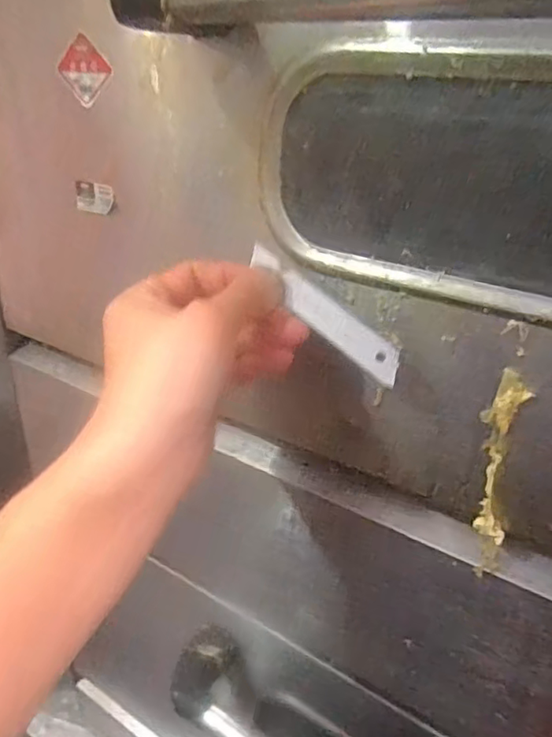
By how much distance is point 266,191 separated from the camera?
1.091ft

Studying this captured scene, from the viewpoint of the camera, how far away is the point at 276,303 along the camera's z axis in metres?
0.31

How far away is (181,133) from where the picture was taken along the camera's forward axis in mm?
522

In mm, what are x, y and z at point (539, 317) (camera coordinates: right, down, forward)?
(119, -23, 266)

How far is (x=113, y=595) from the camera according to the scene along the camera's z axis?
0.904 ft

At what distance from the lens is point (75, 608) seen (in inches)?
10.27

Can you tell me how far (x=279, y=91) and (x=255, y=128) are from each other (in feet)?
0.08

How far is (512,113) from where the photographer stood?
250mm

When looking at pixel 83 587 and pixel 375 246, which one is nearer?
pixel 83 587

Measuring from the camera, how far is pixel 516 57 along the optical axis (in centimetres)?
24.2

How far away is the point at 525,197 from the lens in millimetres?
257

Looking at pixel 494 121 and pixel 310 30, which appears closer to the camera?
pixel 494 121

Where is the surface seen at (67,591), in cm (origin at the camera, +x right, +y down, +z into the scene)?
(-9.1, 9.8, 25.6)

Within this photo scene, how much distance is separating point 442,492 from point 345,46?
236mm

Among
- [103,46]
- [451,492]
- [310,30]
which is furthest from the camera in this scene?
[103,46]

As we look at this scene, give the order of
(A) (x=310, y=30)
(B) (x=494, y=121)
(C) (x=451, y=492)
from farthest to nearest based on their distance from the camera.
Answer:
1. (C) (x=451, y=492)
2. (A) (x=310, y=30)
3. (B) (x=494, y=121)

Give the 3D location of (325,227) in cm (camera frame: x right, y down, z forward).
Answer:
(2.7, -7.6, 31.9)

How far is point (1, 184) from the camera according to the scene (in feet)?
1.65

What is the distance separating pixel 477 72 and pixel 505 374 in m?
0.13

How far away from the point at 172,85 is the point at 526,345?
38.0cm

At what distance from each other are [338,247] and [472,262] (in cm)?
7.3

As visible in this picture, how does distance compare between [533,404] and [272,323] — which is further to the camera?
[272,323]
